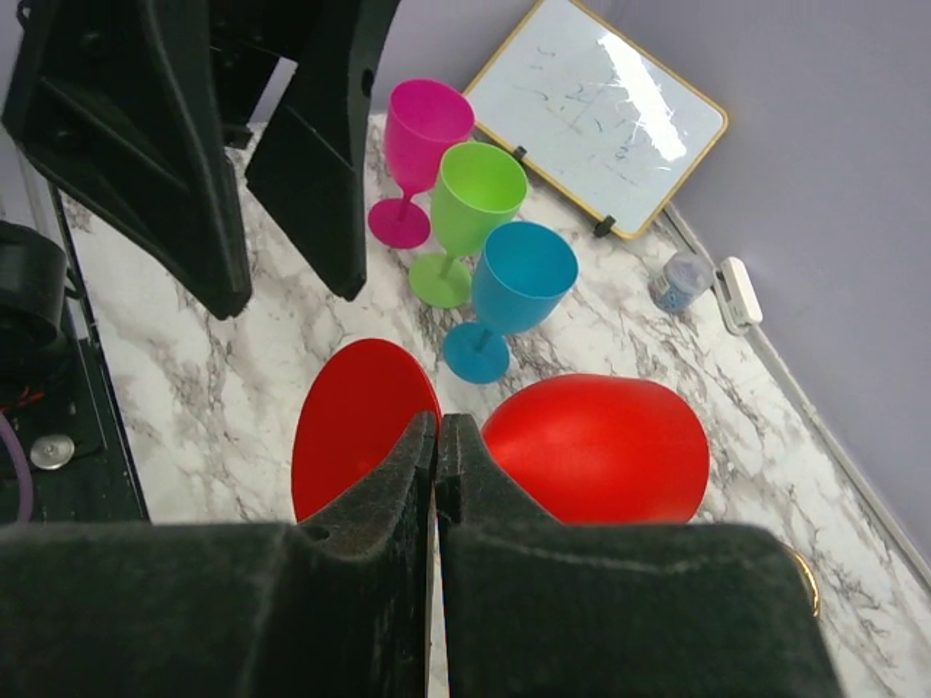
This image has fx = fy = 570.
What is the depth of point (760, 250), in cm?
74.5
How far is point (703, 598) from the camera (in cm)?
3.2
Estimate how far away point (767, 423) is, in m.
0.691
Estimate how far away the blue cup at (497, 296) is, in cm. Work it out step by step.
Physical size ~ 6.8 cm
Opposite edges: (474, 278), (534, 325)
Apparent size = sqrt((534 - 474)**2 + (325 - 278)**2) = 76 px
Distance from the camera = focal length * physical size / apparent size = 570 * 6.8 / 76 = 51.0 cm
